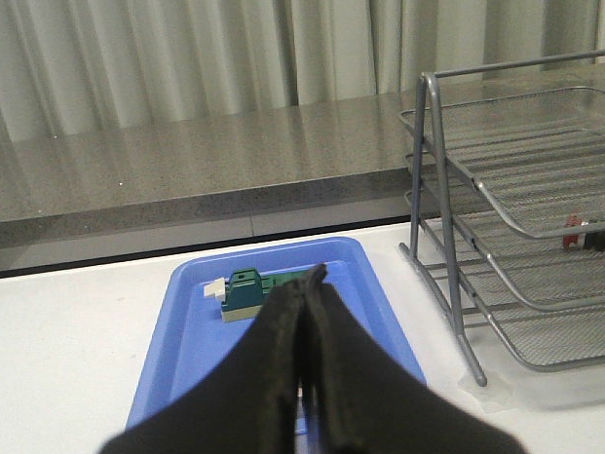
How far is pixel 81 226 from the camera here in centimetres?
73.9

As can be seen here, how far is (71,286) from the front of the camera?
0.71m

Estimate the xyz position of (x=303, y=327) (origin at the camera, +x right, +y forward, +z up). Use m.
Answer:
(0.000, 0.104, -0.022)

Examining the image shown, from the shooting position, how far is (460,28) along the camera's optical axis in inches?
47.01

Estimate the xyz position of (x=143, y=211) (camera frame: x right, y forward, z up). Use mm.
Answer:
(-244, 734, 23)

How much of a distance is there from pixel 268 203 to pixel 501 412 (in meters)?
0.44

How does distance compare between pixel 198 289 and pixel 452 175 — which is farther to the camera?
pixel 198 289

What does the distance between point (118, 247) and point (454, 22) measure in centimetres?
97.0

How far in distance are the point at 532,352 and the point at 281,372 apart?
0.46m

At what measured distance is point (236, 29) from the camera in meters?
1.17

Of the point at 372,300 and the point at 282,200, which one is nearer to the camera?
the point at 372,300

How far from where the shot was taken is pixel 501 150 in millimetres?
566

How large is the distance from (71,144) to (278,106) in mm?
515

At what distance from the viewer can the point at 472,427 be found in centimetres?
6.2

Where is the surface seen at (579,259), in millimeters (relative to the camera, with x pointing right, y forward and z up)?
(331, 580, -39)

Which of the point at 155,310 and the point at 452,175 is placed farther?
the point at 155,310

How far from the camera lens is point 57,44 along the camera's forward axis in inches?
45.25

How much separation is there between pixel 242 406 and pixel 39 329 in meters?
0.66

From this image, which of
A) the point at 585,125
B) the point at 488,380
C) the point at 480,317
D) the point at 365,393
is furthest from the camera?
the point at 585,125

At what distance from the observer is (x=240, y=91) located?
122.5 cm

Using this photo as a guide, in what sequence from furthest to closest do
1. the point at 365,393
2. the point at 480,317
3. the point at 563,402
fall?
the point at 480,317, the point at 563,402, the point at 365,393

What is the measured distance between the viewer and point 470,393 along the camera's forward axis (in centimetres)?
44.4

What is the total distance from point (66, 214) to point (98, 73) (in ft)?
2.02
